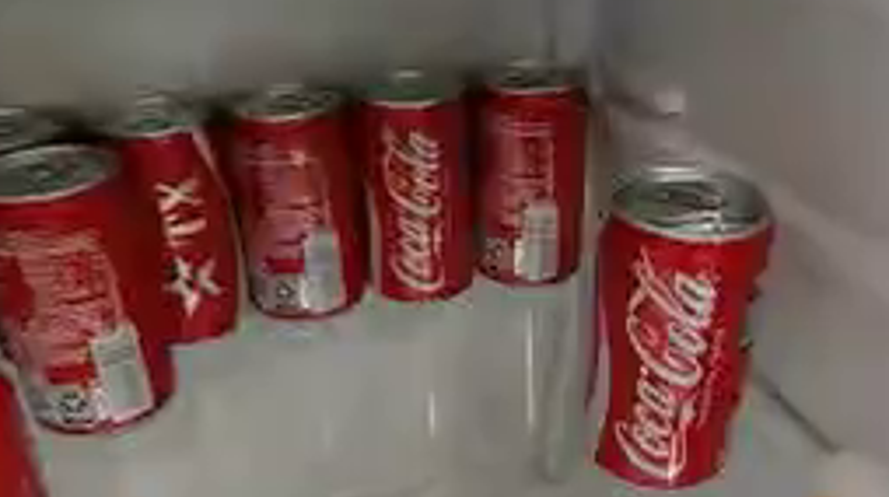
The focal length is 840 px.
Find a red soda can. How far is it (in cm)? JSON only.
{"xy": [61, 222], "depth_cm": 29.1}
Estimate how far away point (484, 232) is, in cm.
42.5
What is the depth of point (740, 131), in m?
0.337
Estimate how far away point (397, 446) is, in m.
0.500
